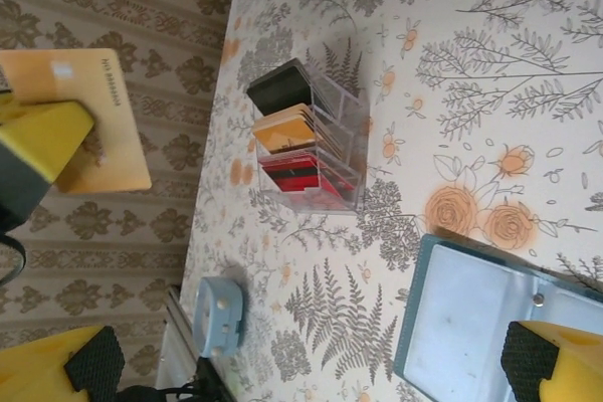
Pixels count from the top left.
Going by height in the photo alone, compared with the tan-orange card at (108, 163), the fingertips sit lower.
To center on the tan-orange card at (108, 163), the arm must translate left.
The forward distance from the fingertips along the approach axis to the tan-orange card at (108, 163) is 5.5 inches.
